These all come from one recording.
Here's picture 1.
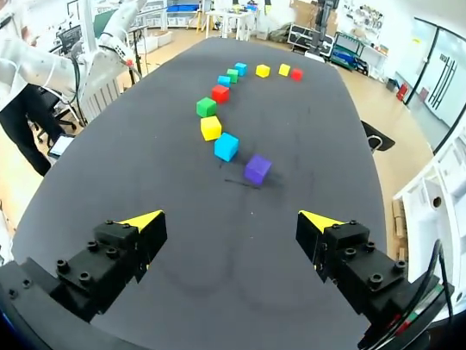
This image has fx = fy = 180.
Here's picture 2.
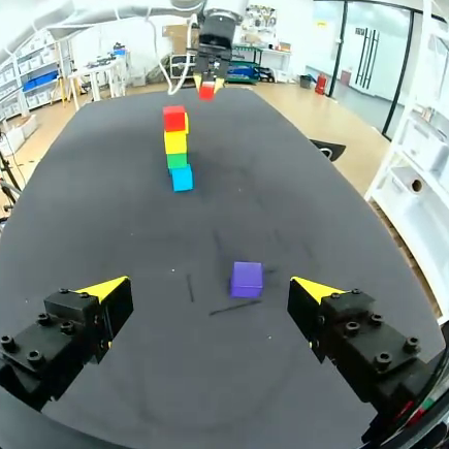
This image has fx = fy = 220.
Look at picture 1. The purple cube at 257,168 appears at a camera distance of 27 centimetres.
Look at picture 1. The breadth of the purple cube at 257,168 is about 3 centimetres.
